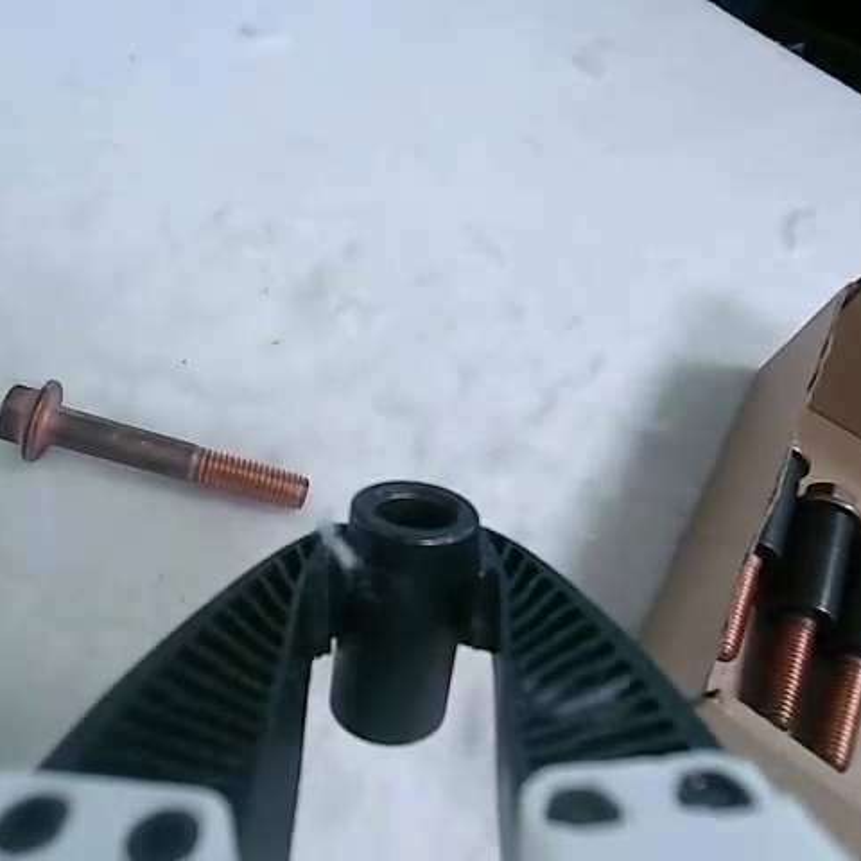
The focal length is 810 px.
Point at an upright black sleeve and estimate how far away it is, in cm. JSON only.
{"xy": [402, 628], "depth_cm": 12.3}
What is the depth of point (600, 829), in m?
0.072
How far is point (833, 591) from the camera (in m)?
0.218
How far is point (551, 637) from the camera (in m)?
0.103
